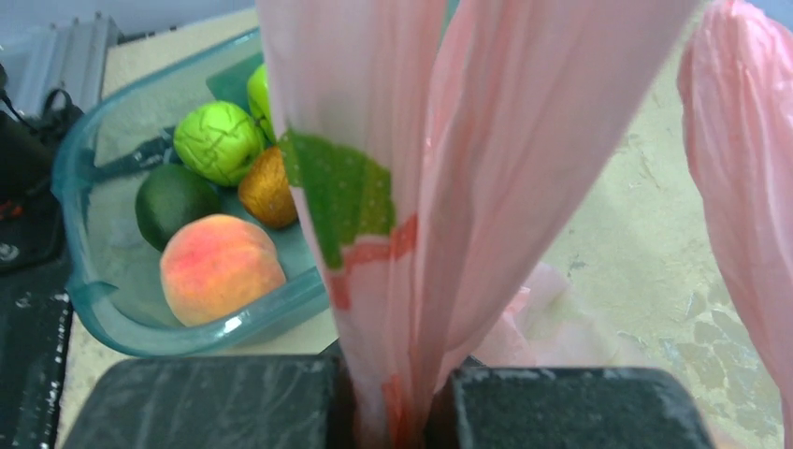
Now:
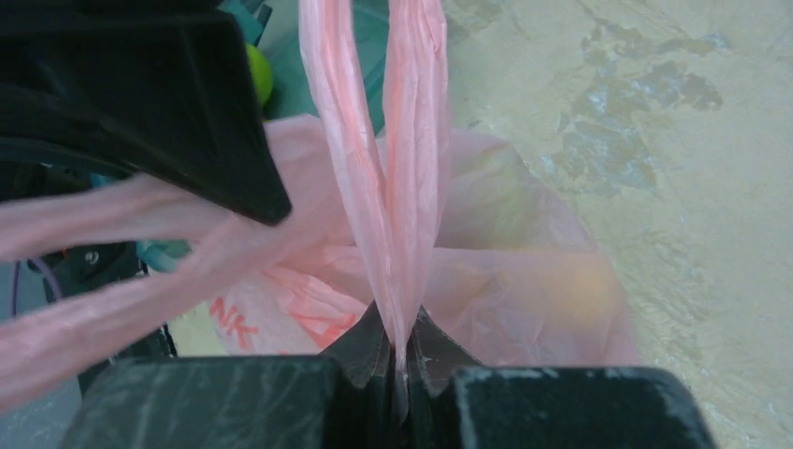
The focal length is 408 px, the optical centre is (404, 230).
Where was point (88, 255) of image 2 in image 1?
[4, 248]
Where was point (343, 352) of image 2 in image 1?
on the gripper
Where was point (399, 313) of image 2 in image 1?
moved
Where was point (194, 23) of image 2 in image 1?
moved
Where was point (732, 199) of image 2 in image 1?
out of view
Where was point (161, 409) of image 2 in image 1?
on the gripper
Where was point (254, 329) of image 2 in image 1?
out of view
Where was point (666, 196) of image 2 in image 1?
out of view
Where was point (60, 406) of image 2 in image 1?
out of view
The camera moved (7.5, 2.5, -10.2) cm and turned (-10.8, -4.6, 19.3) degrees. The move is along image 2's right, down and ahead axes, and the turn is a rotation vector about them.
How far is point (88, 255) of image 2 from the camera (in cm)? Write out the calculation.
Match in image 1: (4, 248)
Lens distortion: small
With the camera's turn undone = (4, 248) rotated by (10.8, 4.6, -19.3) degrees = (83, 289)
Parallax in y = 289 - 255 = 34 px
Pixels from centre = 289 - 230 = 59 px
Depth = (focal length × move down - pixels from centre × move ahead) / parallax = (408 × 2.5 - 59 × (-10.2)) / 34 = (1020 - (-601.8)) / 34 = 1621.8 / 34 = 47.7 cm
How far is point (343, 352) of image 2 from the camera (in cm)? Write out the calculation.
Match in image 1: it moves with the camera, so can't triangulate
Estimated depth ≈ 8.6 cm
